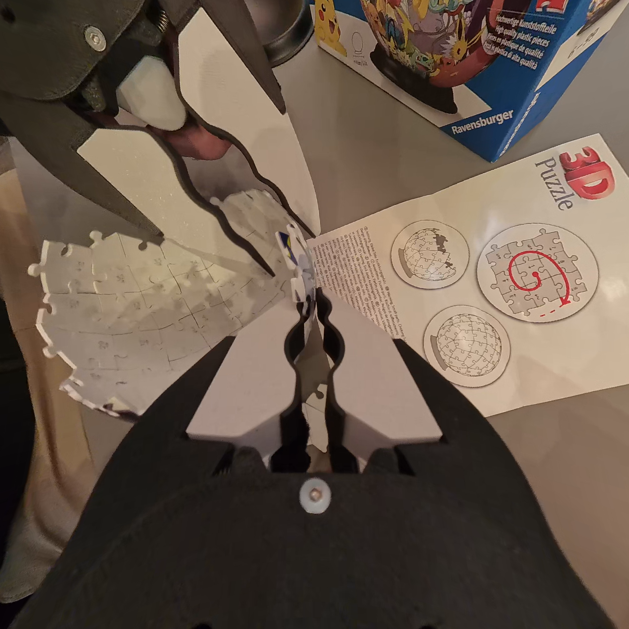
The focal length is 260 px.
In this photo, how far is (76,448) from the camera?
0.840 feet

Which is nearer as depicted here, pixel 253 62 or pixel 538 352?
pixel 253 62

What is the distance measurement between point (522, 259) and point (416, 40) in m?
0.150

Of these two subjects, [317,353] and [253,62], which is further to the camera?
[317,353]

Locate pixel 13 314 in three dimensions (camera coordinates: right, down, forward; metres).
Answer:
(-0.316, 0.000, 0.277)

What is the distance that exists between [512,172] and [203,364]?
8.73 inches

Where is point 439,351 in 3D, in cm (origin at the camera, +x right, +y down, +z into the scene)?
(7.9, 2.3, 16.8)

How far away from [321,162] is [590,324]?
0.210m

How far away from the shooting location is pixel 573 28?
0.361 feet

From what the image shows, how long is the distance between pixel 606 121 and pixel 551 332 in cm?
14.3

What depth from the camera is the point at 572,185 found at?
16.7 cm

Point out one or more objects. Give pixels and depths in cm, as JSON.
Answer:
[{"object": "white instruction sheet", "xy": [476, 289], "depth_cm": 17.0}, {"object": "blue puzzle box", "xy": [476, 51], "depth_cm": 14.0}, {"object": "dark round container", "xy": [289, 30], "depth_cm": 23.1}]

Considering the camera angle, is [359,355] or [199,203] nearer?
[359,355]

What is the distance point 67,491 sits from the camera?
252mm

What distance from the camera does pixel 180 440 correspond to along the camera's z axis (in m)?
0.062

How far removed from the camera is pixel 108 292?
0.513 feet

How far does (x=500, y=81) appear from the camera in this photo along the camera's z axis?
0.141m

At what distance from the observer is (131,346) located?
0.159m
